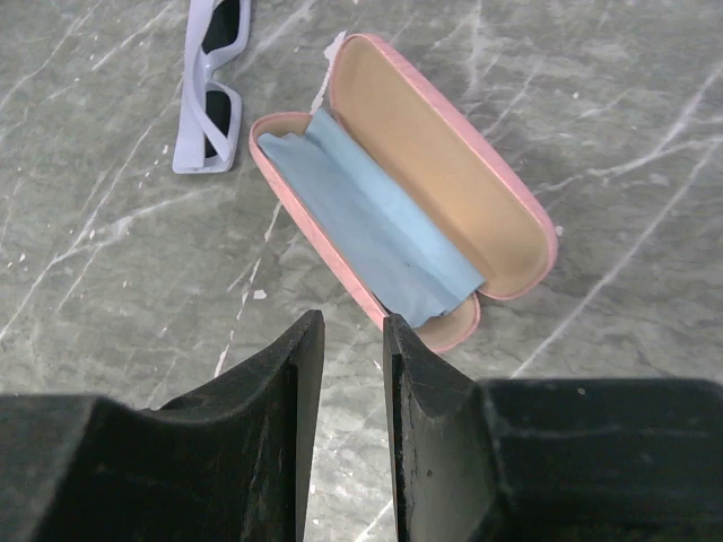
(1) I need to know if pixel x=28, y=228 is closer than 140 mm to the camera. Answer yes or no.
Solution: no
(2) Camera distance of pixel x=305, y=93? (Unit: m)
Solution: 0.286 m
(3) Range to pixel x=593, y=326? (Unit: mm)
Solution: 225 mm
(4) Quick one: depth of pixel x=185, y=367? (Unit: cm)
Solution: 28.6 cm
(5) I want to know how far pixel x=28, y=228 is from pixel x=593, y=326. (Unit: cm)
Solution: 39.7 cm
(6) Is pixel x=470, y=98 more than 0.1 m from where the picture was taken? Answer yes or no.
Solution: yes
